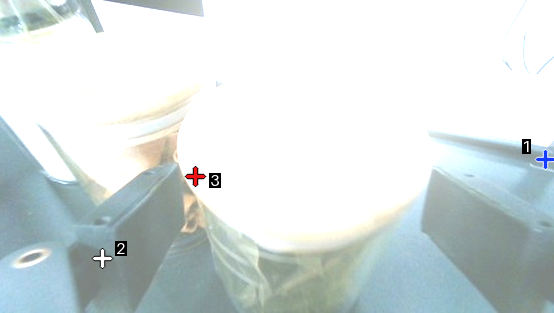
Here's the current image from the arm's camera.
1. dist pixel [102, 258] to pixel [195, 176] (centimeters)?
Roughly 2.8 centimeters in a straight line.
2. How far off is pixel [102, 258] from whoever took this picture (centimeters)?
Roughly 5.9 centimeters from the viewpoint.
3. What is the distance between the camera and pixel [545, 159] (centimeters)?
Pixel [545, 159] sits about 22.9 centimeters away.
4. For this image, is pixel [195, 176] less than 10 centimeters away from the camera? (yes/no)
yes
